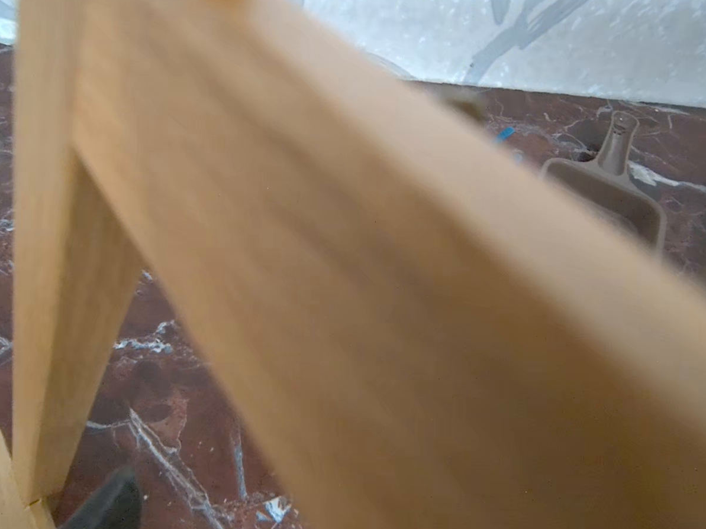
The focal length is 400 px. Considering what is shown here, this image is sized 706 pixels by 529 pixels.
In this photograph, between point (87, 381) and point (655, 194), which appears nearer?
point (87, 381)

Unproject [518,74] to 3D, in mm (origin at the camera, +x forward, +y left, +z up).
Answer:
(462, -169, 190)

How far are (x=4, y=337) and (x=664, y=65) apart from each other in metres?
0.63

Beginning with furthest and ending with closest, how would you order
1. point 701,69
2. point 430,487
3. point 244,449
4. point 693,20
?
point 701,69 > point 693,20 > point 244,449 > point 430,487

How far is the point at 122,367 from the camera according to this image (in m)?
0.21

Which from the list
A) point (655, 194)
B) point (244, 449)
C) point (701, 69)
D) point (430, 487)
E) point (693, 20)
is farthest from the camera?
point (701, 69)

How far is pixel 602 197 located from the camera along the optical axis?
0.35m

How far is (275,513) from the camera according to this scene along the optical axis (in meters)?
0.20

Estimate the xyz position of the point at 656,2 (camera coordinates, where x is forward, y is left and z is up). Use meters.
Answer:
(0.421, -0.271, 0.226)

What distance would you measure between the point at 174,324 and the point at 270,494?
0.350 ft

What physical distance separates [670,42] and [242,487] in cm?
54.1

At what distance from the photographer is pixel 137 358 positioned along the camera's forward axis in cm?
21.7

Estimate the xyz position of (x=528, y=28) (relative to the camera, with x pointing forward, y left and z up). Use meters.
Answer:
(0.427, -0.165, 0.217)

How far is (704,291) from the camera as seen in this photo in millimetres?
335

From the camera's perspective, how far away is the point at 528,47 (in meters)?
0.44

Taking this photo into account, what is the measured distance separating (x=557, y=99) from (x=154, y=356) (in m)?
0.43

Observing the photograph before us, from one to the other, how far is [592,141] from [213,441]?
1.320ft

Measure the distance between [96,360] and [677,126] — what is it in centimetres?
53.2

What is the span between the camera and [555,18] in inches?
16.61

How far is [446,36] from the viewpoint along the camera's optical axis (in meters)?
0.42

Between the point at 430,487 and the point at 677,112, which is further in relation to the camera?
the point at 677,112

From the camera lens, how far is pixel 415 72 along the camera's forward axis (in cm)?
44.9
